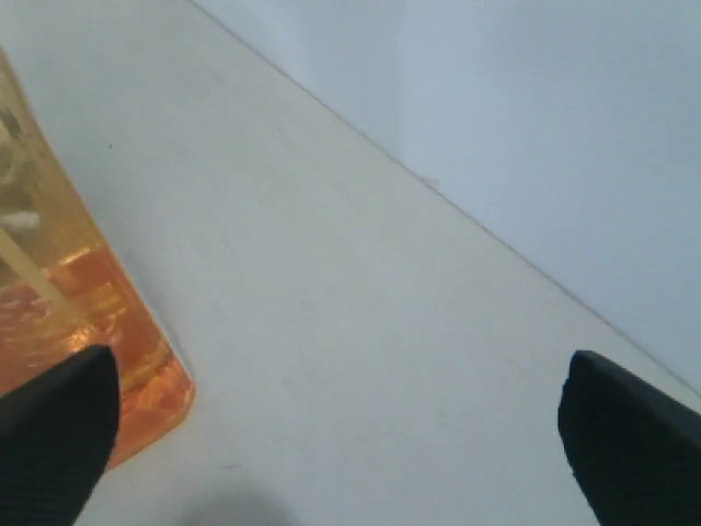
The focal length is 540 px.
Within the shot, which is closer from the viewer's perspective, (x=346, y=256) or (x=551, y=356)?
(x=551, y=356)

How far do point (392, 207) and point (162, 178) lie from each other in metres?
0.197

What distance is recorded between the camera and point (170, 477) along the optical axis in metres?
0.275

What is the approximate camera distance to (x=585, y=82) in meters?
0.253

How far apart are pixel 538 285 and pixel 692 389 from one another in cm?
9.6

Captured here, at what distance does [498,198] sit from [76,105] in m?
0.438

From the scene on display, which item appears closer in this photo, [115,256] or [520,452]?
[520,452]

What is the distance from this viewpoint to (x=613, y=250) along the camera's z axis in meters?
0.288

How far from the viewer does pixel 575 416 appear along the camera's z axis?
0.101 m

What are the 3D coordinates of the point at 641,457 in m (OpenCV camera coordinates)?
(0.045, 0.033, 0.084)

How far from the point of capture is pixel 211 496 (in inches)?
10.48

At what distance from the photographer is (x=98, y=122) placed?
52.5 centimetres

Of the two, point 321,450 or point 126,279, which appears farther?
point 126,279

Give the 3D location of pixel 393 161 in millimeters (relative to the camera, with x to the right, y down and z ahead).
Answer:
(37, -64, 442)

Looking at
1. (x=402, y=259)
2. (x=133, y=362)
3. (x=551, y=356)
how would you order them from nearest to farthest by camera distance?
1. (x=133, y=362)
2. (x=551, y=356)
3. (x=402, y=259)

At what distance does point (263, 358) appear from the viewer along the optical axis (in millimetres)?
319

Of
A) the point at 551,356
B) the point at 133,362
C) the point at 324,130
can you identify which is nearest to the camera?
the point at 133,362

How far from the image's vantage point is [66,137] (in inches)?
20.04

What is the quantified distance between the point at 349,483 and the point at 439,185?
22.2 cm

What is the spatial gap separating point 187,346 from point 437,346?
5.91 inches

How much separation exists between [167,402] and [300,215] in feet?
0.572

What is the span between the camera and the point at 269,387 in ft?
1.002

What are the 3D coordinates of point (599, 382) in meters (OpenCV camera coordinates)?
(0.043, 0.025, 0.094)
